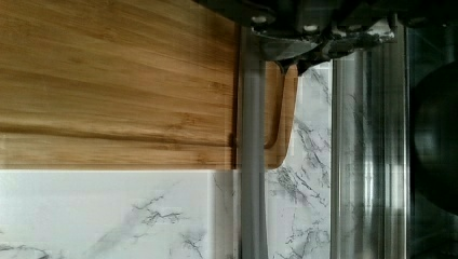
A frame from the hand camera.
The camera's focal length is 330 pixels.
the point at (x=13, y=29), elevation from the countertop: 1.9cm
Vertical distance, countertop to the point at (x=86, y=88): 1.8cm
